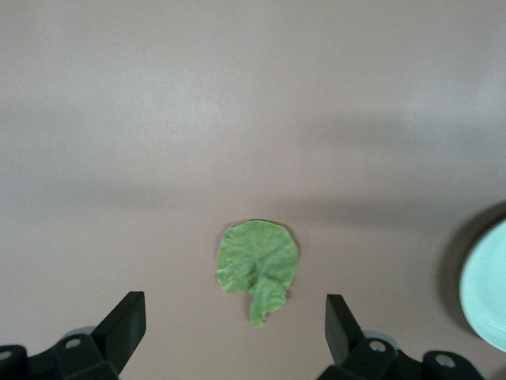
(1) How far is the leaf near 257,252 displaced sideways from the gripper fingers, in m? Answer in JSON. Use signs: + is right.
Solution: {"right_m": 0.012}
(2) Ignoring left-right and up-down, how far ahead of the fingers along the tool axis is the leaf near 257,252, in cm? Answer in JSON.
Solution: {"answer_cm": 23.0}
